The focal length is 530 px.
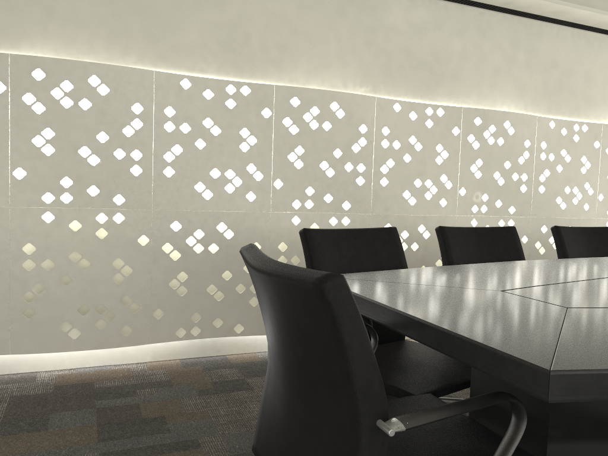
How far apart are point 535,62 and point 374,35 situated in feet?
3.94

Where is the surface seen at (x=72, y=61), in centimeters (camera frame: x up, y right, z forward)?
(73, -101, 231)

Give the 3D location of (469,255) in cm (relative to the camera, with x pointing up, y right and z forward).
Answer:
(-10, 64, 204)

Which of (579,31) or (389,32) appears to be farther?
(579,31)

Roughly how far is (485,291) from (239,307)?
5.65ft

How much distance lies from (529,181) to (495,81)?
0.68m

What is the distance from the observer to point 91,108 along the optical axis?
2.36 metres

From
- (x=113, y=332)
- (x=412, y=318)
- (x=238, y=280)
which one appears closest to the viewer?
(x=412, y=318)

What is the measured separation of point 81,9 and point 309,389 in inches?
87.5

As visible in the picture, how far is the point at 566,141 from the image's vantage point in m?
3.51

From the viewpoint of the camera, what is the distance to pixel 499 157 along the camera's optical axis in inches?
129

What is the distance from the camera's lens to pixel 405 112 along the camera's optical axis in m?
3.02

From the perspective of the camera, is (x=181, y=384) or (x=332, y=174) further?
(x=332, y=174)

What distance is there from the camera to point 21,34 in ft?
7.53

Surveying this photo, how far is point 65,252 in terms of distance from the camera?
238cm

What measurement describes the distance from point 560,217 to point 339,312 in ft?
10.6

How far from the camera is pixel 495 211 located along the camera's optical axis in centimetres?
333

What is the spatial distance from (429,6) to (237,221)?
1712 mm

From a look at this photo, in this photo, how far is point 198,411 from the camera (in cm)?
205

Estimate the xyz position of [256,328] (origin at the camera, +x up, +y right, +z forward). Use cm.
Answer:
(-53, -25, 276)

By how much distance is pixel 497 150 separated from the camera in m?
3.27

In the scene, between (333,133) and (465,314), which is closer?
(465,314)

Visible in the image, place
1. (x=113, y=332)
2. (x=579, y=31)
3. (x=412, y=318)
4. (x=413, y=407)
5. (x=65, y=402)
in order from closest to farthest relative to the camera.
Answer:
1. (x=412, y=318)
2. (x=413, y=407)
3. (x=65, y=402)
4. (x=113, y=332)
5. (x=579, y=31)
